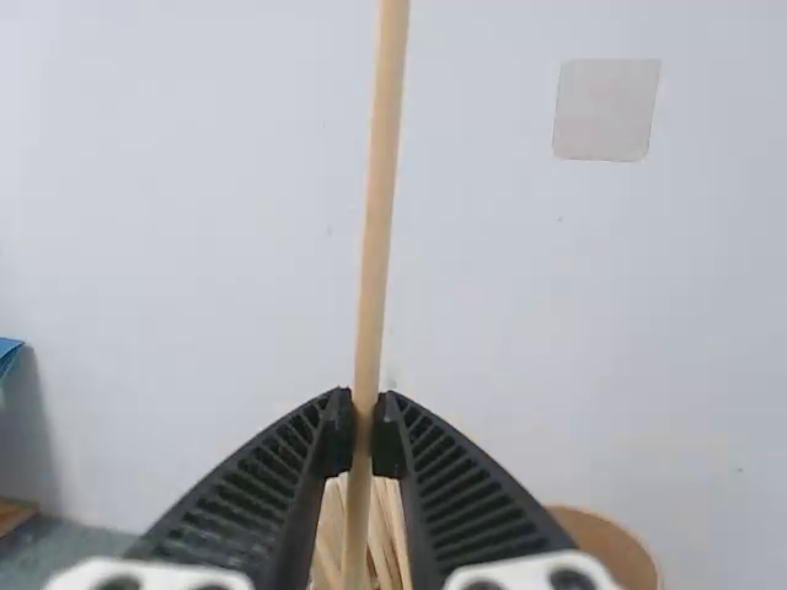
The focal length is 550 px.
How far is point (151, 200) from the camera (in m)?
0.436
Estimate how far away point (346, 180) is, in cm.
38.6
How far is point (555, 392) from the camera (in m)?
0.383
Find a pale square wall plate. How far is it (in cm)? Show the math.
Location: (605, 111)
Opposite edges: (602, 160), (609, 60)
Apparent span = √((609 - 602)² + (160 - 60)²) = 100 px
Real span ≈ 5.7 cm
Distance from the camera = focal length · real span / apparent span = 550 · 5.7 / 100 = 31.4 cm
